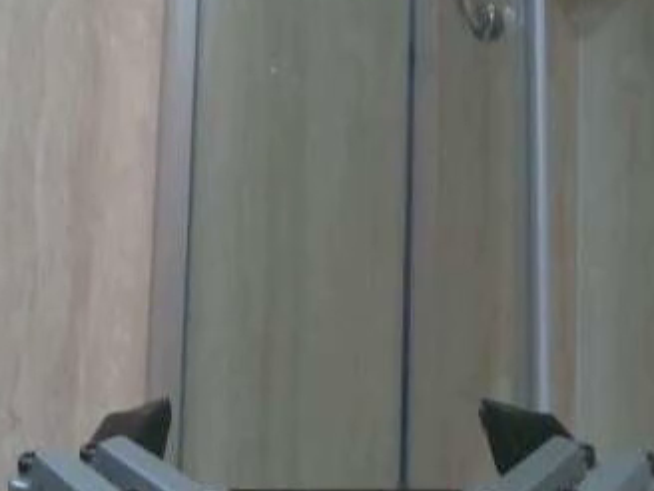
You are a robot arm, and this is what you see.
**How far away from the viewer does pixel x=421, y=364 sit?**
About 46.3 centimeters.

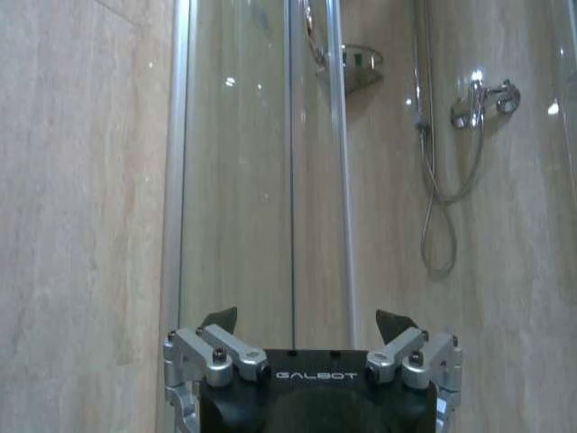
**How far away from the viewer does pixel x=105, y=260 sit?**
About 62.7 centimeters.

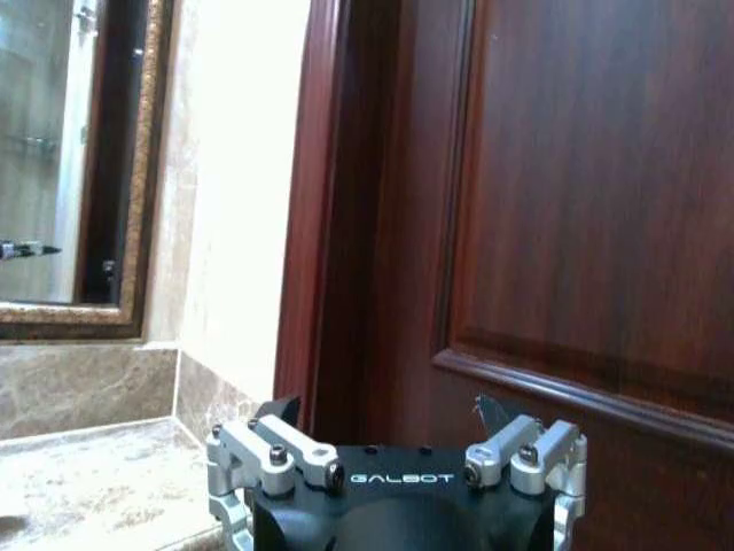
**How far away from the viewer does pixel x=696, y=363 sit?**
About 32.3 centimeters.

